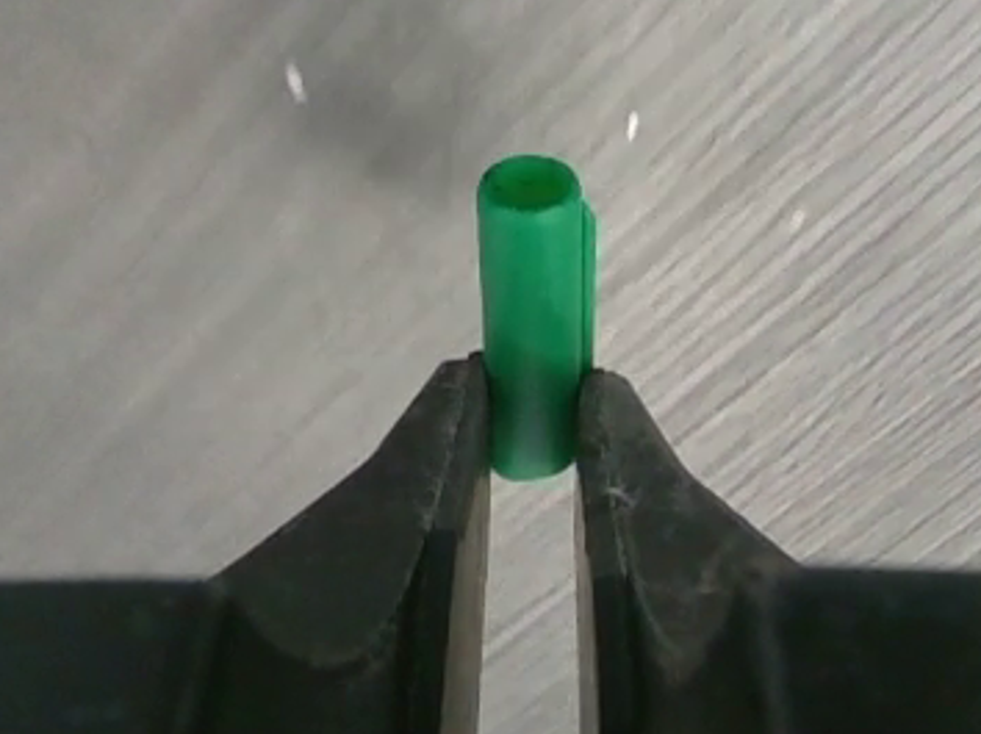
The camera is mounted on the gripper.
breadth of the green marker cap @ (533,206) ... 1.2 centimetres
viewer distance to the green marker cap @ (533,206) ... 12.1 centimetres
